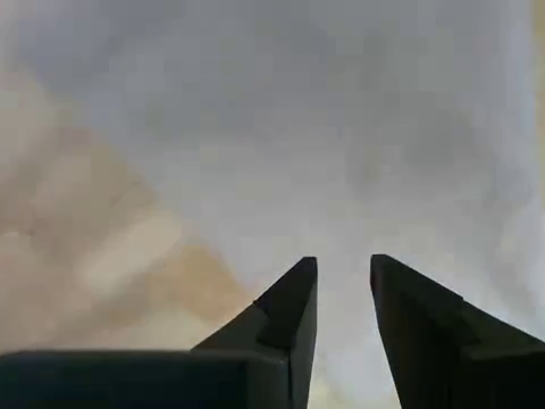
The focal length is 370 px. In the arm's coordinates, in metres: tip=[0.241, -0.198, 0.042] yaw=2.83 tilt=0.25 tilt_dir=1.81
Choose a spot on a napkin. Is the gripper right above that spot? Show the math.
Napkin: pixel (320, 135)
Spot straight below the gripper: (321, 194)
Error right in the picture: about 0.000 m
Error up in the picture: about 0.024 m
Picture right, in the arm's axes = (cos(yaw), sin(yaw)) = (cos(2.83), sin(2.83)) = (-0.952, 0.307)
Picture up, in the arm's axes = (-sin(yaw), cos(yaw)) = (-0.307, -0.952)
Move = error right * picture right + error up * picture up = 0.000 * (-0.952, 0.307) + 0.024 * (-0.307, -0.952) = (-0.007, -0.023) m
Goal = tip + move = (0.241, -0.198) + (-0.007, -0.023) = (0.234, -0.221) m
Distance to move = sqrt((-0.007)^2 + (-0.023)^2) = 0.024 m
Lined up (within 0.02 m)? 0.024 >= 0.02, so no
